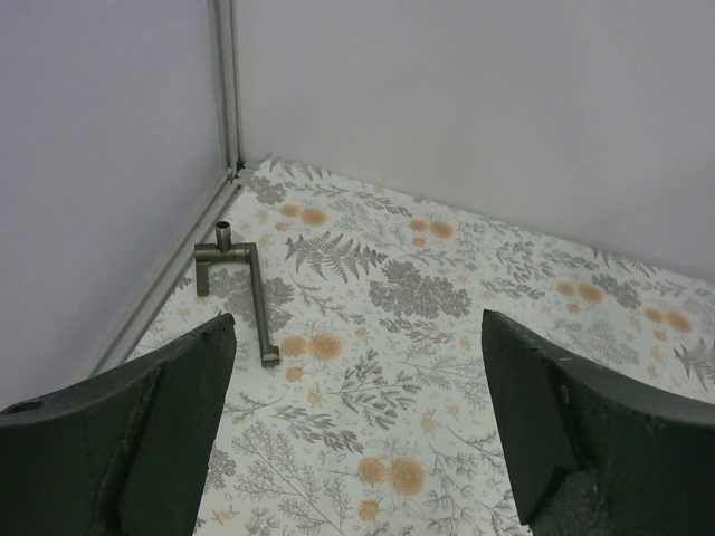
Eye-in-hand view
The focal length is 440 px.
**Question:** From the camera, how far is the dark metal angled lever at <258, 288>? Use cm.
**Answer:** 57.7 cm.

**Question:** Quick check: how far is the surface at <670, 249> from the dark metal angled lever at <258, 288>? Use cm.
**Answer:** 69.7 cm.

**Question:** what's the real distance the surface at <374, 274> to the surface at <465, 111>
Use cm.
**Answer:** 28.2 cm.

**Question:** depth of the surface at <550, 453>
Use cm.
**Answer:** 9.6 cm.

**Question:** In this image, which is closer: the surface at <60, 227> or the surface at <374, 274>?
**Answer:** The surface at <60, 227>.

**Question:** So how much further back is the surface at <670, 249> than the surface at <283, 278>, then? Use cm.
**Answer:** 13.1 cm.

